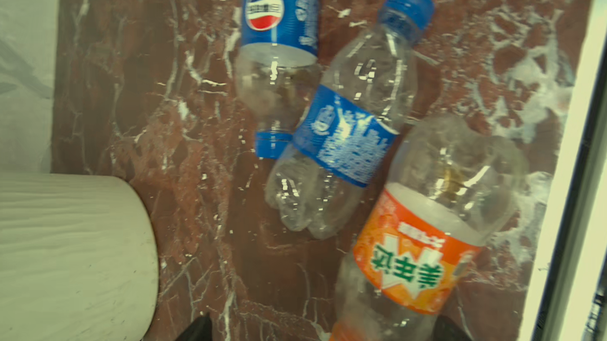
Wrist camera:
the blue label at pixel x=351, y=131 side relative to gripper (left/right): Right.
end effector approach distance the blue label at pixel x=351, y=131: 0.102 meters.
